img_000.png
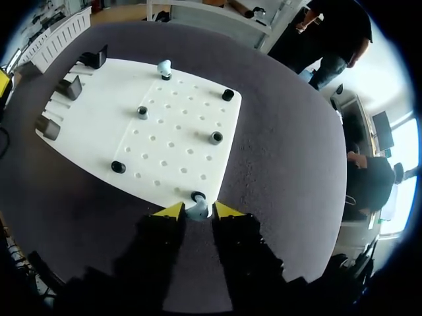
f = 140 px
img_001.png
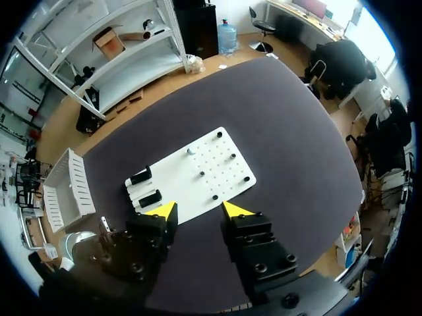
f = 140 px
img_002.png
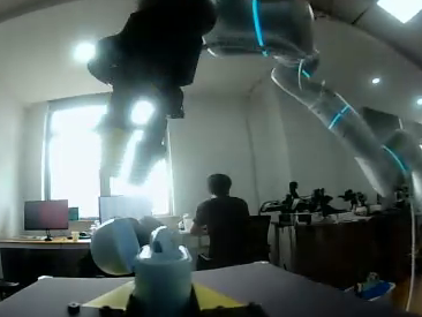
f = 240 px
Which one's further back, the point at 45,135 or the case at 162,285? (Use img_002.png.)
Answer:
The point at 45,135
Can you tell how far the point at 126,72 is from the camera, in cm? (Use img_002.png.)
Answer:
21.5 cm
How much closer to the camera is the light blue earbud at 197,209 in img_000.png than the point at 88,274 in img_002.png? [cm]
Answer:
125.3 cm
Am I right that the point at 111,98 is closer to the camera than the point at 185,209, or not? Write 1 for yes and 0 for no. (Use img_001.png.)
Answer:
0
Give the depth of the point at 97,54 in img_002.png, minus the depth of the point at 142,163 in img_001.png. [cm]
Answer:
-12.5 cm
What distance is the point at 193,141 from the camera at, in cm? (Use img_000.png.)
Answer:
14.2 cm
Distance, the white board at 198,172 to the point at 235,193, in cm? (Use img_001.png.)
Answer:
9.4 cm
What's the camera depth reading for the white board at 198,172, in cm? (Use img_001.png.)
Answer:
31.6 cm
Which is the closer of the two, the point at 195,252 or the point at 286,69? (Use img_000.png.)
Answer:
The point at 195,252
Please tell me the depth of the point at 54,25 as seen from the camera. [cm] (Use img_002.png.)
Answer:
149.9 cm
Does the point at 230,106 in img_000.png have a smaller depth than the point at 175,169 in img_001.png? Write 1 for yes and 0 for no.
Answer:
1
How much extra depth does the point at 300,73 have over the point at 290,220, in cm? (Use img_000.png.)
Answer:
87.3 cm
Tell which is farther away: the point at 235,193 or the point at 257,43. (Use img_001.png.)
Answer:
The point at 257,43
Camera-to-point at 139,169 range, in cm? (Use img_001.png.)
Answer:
34.4 cm
